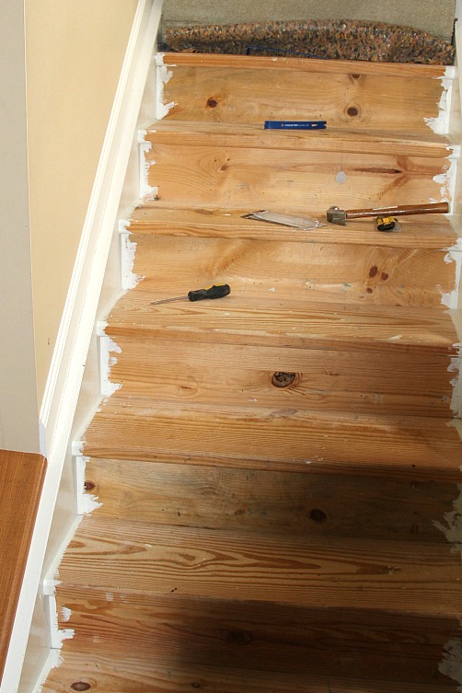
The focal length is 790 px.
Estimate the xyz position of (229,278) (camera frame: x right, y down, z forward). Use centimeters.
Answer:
(0, -18, 206)

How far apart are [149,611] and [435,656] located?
1.87ft

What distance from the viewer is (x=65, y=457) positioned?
1699mm

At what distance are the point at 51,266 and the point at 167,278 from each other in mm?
531

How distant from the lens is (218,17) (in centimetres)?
233

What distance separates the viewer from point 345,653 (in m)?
1.61

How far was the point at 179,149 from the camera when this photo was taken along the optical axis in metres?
2.16

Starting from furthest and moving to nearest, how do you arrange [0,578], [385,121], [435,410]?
[385,121], [435,410], [0,578]

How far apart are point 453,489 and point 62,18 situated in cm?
126

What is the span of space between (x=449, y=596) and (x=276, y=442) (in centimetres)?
46

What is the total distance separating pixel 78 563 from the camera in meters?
1.67

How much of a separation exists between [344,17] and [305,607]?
169 cm

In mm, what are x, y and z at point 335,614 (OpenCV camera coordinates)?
(203, 514, 1563)

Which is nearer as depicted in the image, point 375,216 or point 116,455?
point 116,455

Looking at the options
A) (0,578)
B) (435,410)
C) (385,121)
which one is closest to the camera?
(0,578)

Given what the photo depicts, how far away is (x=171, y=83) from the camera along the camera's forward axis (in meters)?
2.32

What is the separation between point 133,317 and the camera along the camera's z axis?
1.89 meters

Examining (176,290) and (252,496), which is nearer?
(252,496)

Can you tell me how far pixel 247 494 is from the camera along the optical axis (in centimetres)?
173

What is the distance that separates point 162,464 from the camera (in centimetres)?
173

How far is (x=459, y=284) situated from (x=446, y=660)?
0.88 meters

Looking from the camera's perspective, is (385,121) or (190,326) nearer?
(190,326)

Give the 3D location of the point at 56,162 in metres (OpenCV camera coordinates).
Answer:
(-0.35, -0.37, 1.58)
